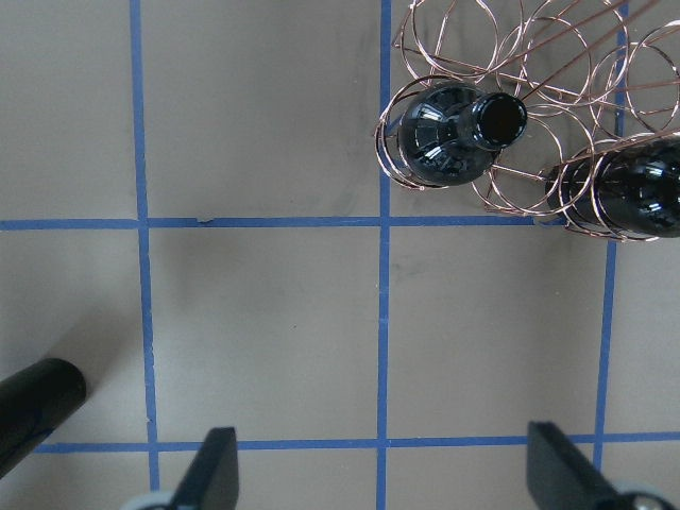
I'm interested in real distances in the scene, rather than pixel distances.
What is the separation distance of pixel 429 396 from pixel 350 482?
129mm

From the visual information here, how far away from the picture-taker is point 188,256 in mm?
503

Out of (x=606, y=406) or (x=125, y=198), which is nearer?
(x=125, y=198)

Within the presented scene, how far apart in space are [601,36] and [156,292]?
51.5 cm

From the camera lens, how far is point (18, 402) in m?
0.42

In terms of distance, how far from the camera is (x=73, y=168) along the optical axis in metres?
0.49

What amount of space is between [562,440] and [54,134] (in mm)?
519

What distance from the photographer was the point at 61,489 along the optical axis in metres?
0.53

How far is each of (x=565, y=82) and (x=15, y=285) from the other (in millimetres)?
591

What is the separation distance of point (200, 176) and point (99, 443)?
30.5 cm

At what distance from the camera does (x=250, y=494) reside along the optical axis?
0.54 meters

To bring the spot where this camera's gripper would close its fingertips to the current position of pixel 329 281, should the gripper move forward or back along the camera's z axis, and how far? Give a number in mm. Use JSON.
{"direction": "forward", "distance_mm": 350}

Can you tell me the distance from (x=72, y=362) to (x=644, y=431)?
619 millimetres

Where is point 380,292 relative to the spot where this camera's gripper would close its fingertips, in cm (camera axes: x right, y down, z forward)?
(2.8, -1.9, 35.2)

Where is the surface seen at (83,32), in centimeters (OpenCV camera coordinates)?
(-24.9, -21.4, 47.3)

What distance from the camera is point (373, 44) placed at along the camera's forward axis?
48.0cm

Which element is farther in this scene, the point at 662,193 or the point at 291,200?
the point at 291,200

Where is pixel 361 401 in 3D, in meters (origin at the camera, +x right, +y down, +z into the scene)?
(0.021, 0.156, 0.527)

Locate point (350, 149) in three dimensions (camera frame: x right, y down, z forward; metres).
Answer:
(0.008, -0.106, 0.493)

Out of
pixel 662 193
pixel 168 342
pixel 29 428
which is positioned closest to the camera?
pixel 662 193

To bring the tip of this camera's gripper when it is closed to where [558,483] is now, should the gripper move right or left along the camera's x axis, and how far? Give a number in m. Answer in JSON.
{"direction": "right", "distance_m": 0.043}

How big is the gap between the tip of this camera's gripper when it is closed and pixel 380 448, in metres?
0.41

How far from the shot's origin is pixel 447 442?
53.5 centimetres

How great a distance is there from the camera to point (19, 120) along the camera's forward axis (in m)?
0.48

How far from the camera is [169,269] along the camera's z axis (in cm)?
50.4

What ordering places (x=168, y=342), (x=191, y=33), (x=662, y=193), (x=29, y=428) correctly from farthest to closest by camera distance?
(x=168, y=342) > (x=191, y=33) > (x=29, y=428) > (x=662, y=193)
